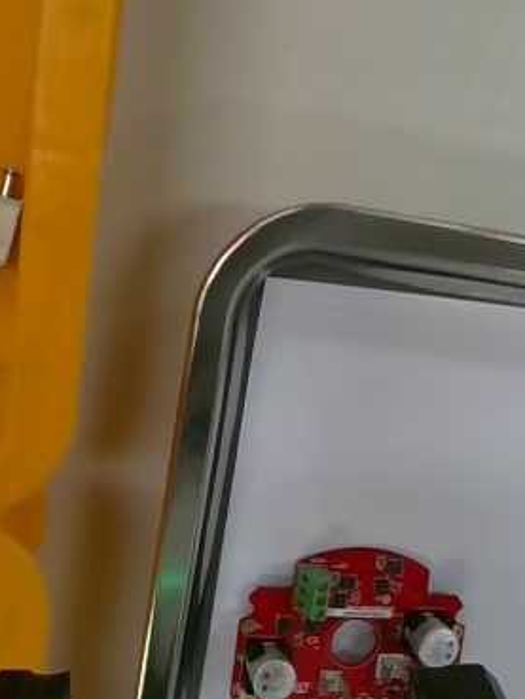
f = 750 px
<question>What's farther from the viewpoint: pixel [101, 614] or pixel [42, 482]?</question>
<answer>pixel [101, 614]</answer>
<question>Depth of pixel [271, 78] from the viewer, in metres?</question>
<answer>0.235</answer>
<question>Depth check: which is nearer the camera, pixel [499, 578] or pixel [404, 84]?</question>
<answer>pixel [404, 84]</answer>
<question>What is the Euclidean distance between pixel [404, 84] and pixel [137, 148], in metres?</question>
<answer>0.090</answer>
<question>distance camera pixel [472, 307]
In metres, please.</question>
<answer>0.266</answer>
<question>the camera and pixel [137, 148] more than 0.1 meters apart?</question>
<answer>Yes</answer>
